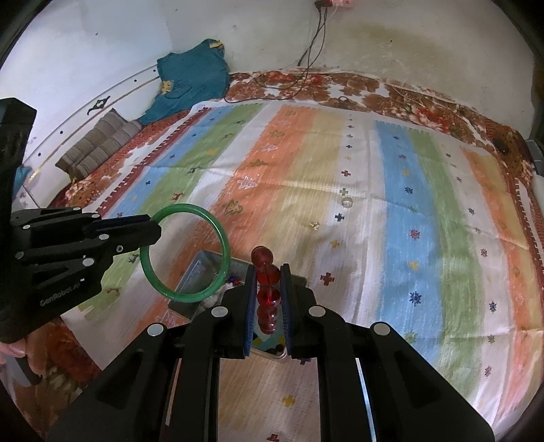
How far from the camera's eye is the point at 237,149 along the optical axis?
502 mm

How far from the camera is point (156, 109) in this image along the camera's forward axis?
752mm

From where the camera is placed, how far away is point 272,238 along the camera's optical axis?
1.093ft

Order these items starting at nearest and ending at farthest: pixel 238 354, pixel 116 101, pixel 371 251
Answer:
pixel 238 354
pixel 371 251
pixel 116 101

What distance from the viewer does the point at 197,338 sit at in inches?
2.32

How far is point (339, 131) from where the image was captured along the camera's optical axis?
0.52 metres

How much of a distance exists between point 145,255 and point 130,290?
0.22 meters

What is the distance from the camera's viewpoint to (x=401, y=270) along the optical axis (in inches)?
10.51

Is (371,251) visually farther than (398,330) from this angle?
Yes

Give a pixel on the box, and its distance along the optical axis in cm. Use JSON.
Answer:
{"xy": [203, 261], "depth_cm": 26.1}

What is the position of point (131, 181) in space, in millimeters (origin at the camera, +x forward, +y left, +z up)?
(487, 398, 116)

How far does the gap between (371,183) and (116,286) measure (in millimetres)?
524

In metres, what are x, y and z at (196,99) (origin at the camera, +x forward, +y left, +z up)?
(0.765, 0.334, 0.543)

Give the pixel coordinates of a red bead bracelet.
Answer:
(267, 272)

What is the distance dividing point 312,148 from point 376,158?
159mm

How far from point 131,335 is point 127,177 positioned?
0.47m

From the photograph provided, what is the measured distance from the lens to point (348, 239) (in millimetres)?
313

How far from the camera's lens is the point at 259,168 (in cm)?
44.4

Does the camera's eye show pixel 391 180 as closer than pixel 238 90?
Yes
